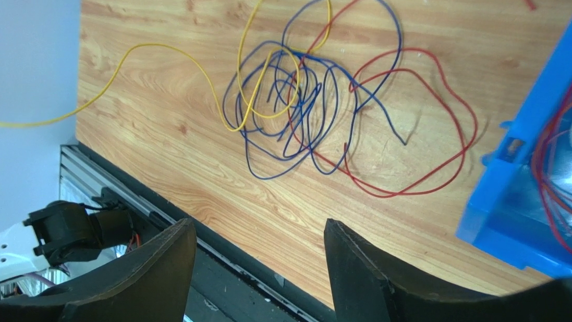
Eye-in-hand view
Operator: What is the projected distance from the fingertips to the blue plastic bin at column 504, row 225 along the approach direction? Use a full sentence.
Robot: The fingertips would draw level with the blue plastic bin at column 504, row 225 after a forward move of 37 mm.
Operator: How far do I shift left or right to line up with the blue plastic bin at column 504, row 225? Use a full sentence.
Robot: The side-to-side move that centers the gripper on the blue plastic bin at column 504, row 225 is 159 mm right.
